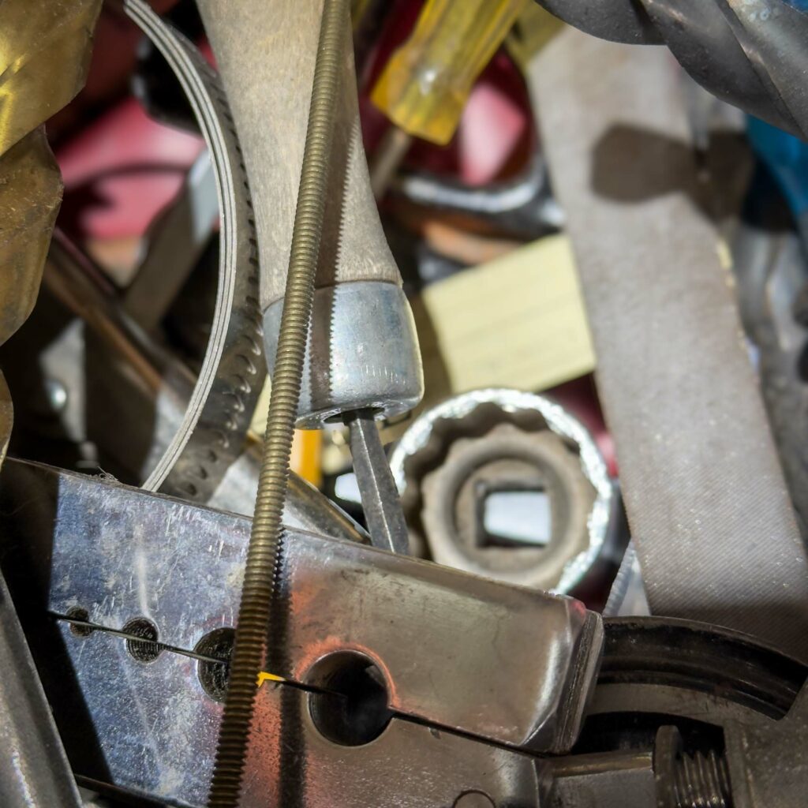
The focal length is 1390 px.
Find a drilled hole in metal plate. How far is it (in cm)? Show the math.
Location: (349, 699)
Edges: (335, 652), (361, 745)
Size in pixels = √((361 - 335)² + (745 - 652)²) = 97 px
Physical size ≈ 1.3 cm
Depth = focal length · physical size / size in pixels = 1390 · 1.3 / 97 = 18.6 cm
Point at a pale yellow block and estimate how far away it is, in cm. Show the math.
Location: (513, 321)
Edges: (426, 358), (582, 301)
Size in pixels = √((582 - 426)² + (358 - 301)²) = 166 px
Physical size ≈ 3.3 cm
Depth = focal length · physical size / size in pixels = 1390 · 3.3 / 166 = 27.6 cm
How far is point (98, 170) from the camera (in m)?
0.320
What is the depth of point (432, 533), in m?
0.249
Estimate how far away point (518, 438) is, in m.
0.253
